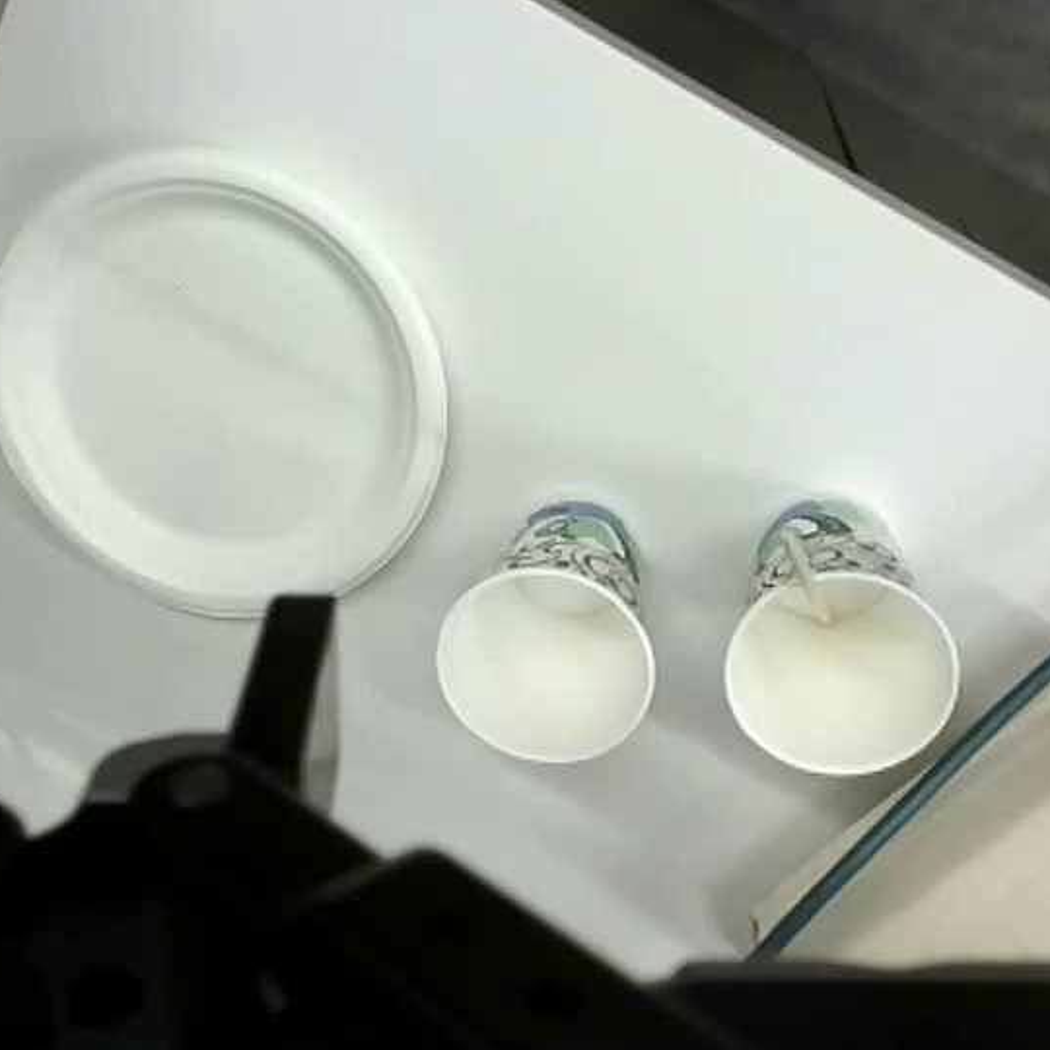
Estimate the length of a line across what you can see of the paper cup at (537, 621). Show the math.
True size ≈ 10.4 cm
Opposite edges: (521, 528), (563, 761)
Apparent size = √((563 - 521)² + (761 - 528)²) = 237 px
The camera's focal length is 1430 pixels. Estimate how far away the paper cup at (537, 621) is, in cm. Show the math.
Distance = focal length · true size / apparent size = 1430 · 10.4 / 237 = 62.8 cm
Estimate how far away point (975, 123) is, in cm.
131.0
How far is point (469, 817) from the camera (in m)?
0.734
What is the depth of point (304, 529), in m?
0.679
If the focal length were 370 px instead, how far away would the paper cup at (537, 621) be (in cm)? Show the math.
Distance = focal length · true size / apparent size = 370 · 10.4 / 237 = 16.2 cm
